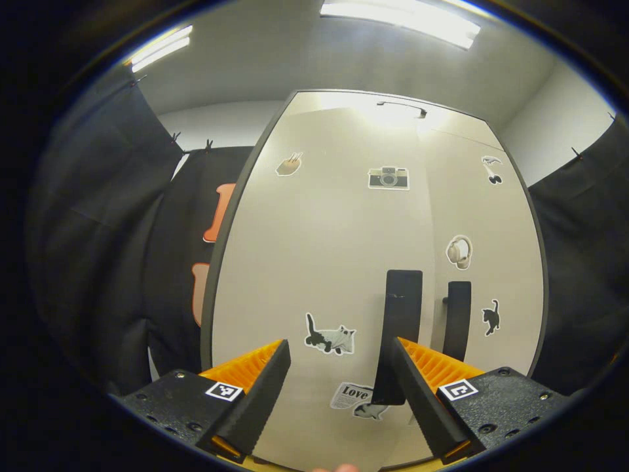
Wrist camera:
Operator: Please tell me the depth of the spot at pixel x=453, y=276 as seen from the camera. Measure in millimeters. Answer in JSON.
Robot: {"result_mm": 213}
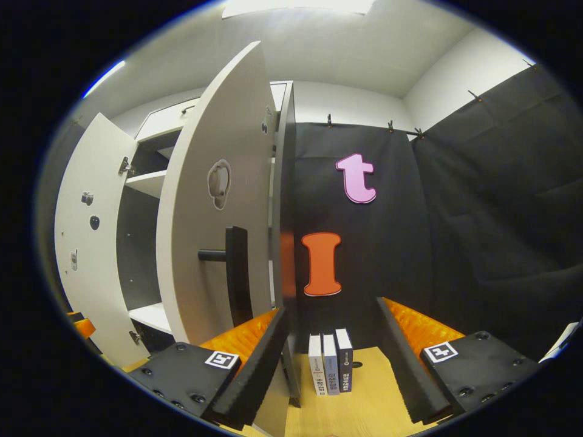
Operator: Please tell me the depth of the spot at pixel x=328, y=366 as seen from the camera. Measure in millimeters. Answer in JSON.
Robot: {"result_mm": 403}
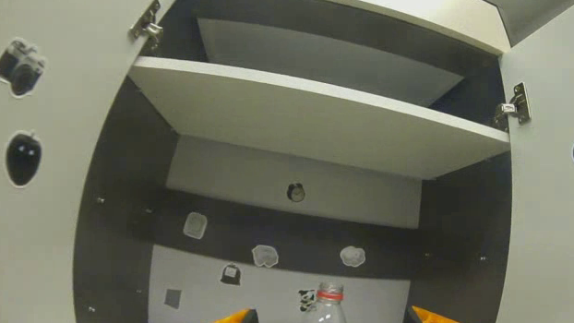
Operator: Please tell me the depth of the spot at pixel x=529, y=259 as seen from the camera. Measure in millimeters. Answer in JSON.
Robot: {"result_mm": 211}
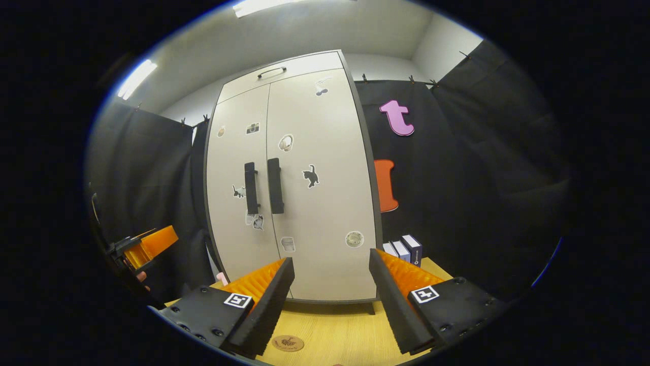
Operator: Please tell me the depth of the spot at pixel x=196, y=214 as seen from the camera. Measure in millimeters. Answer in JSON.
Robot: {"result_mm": 836}
